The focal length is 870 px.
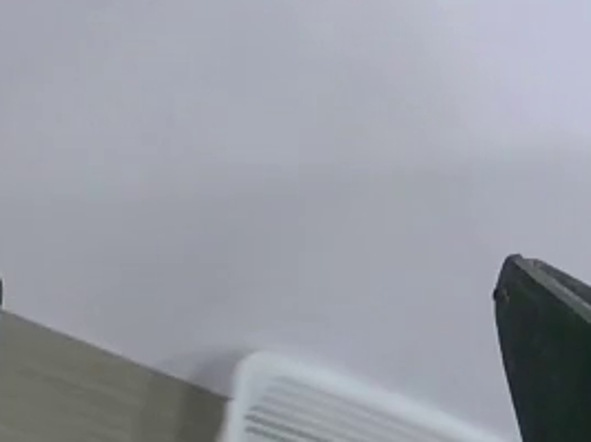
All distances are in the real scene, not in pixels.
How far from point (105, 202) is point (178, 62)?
152 mm

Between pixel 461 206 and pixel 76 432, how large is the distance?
1.244 ft

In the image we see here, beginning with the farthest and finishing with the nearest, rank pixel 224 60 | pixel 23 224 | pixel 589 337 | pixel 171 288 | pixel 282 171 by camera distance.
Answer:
1. pixel 171 288
2. pixel 23 224
3. pixel 282 171
4. pixel 224 60
5. pixel 589 337

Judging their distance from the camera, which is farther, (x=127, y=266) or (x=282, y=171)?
(x=127, y=266)

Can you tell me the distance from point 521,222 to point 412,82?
15.8cm

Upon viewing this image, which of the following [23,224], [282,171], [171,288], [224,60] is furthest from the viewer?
[171,288]

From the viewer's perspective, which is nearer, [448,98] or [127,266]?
[448,98]

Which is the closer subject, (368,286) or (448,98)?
(448,98)

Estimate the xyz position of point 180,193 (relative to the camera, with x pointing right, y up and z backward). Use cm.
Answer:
(-8.8, 2.2, -66.0)

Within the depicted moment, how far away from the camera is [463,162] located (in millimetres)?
629

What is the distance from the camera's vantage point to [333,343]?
0.789 metres

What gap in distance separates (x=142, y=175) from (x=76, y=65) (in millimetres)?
106

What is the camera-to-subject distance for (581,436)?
117mm

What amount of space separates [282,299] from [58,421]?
0.719ft

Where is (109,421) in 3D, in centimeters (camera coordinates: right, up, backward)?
(-16.6, -17.7, -77.9)

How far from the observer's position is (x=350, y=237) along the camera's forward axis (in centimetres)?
68.8

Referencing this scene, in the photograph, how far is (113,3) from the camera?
0.541 metres

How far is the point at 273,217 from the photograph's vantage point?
2.218 ft

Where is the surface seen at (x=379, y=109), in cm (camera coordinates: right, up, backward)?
(5.8, 7.7, -59.9)

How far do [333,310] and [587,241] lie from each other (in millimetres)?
216

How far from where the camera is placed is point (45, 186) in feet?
2.178

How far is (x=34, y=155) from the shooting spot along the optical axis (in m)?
0.641

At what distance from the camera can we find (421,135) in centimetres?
61.4
